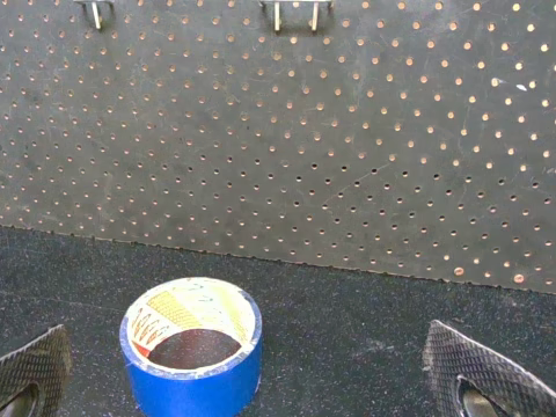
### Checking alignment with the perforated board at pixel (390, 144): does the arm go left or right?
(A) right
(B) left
A

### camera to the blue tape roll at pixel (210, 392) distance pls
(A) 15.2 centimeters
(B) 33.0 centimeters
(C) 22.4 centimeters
C

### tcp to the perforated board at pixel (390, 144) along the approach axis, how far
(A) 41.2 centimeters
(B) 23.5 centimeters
B

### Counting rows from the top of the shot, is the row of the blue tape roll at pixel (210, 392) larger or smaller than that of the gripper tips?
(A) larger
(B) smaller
A

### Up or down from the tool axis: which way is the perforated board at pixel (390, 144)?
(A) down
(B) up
A

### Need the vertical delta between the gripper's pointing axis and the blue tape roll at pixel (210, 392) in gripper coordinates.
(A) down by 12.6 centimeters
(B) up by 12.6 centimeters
A

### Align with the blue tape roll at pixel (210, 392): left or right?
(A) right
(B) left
B

